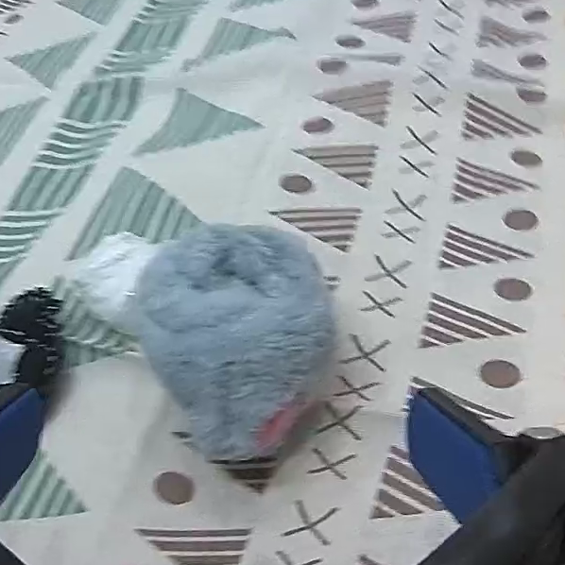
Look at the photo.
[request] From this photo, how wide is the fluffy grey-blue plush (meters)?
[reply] 0.070 metres
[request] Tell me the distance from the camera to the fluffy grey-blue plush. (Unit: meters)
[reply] 0.257 metres
